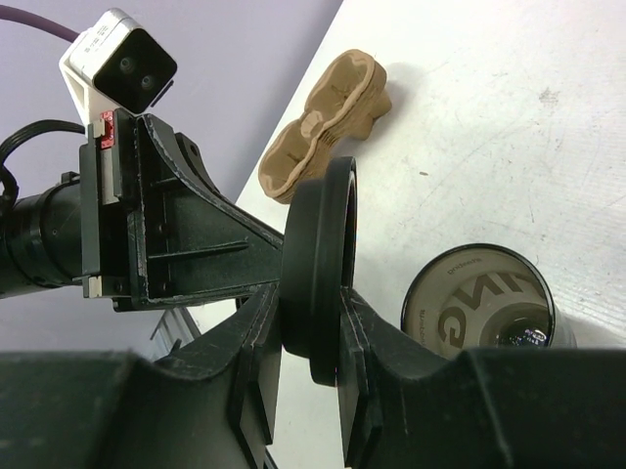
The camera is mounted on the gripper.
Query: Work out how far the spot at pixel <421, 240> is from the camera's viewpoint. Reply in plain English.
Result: The range from the camera to the spot at pixel <421, 240> is 37.8 centimeters.
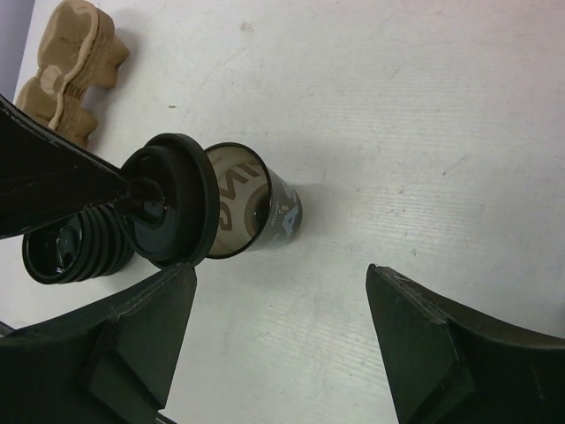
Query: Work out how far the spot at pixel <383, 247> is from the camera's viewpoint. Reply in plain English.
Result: The range from the camera to the spot at pixel <383, 247> is 29.1 centimeters.
